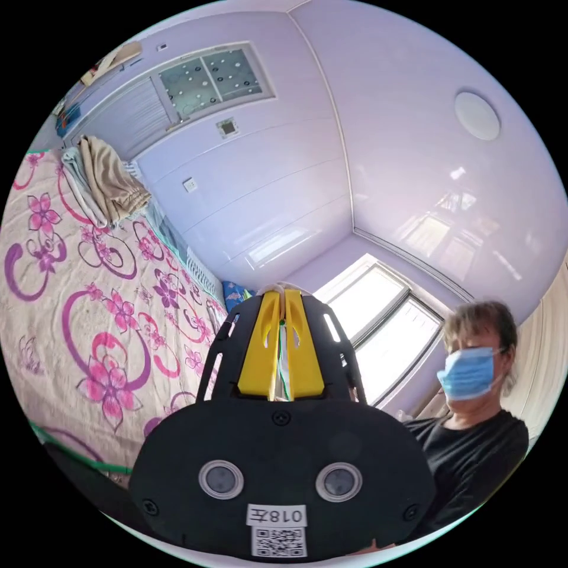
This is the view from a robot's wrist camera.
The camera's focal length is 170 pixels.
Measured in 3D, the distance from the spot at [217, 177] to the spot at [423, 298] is 360 cm.
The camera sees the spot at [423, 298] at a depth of 229 cm.
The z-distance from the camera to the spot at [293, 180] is 213 cm.
